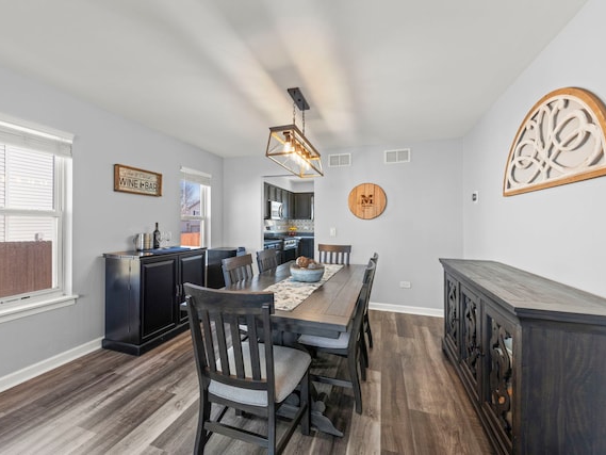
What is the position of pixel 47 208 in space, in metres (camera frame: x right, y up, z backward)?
(-2.31, 0.17, -2.46)

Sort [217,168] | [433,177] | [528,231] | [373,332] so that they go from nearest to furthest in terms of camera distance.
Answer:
1. [528,231]
2. [373,332]
3. [433,177]
4. [217,168]

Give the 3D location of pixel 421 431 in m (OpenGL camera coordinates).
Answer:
(0.73, -1.26, -1.77)

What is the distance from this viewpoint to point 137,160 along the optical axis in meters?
3.25

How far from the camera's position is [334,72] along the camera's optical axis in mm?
2164

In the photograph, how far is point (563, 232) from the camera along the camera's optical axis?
67.4 inches

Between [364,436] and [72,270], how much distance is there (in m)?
2.81

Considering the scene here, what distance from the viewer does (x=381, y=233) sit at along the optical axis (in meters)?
4.18

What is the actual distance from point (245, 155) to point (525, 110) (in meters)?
3.74

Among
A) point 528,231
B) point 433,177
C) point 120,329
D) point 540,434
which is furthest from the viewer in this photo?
point 433,177

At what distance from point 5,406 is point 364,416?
247 centimetres

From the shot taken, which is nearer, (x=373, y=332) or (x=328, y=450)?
(x=328, y=450)

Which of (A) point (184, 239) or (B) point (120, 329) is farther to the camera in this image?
(A) point (184, 239)

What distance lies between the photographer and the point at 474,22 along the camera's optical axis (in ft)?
5.46

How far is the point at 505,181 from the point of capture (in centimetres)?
246

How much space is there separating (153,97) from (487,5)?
102 inches

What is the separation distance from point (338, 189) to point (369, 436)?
325 cm

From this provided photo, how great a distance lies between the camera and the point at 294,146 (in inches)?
92.9

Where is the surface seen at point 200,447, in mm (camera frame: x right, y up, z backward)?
(-530, -1131, -1435)

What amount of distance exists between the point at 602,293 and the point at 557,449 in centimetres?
74

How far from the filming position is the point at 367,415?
1904 millimetres

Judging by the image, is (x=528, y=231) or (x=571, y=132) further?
(x=528, y=231)

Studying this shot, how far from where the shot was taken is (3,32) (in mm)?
1688
